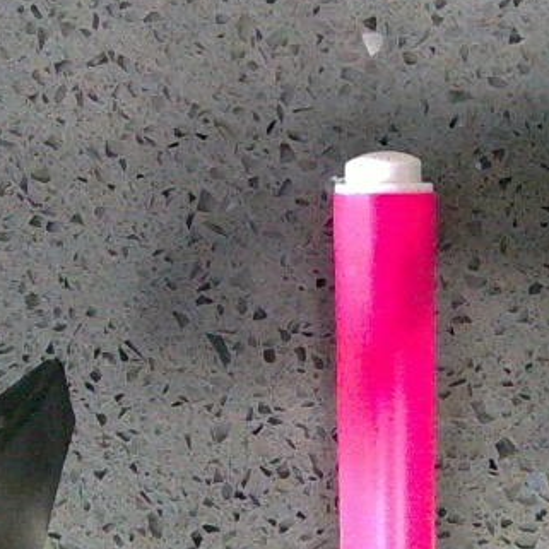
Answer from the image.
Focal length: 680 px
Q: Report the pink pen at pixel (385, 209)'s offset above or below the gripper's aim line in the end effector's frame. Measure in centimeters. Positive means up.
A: 2.3
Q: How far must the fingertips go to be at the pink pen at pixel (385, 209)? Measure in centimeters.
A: 2.7
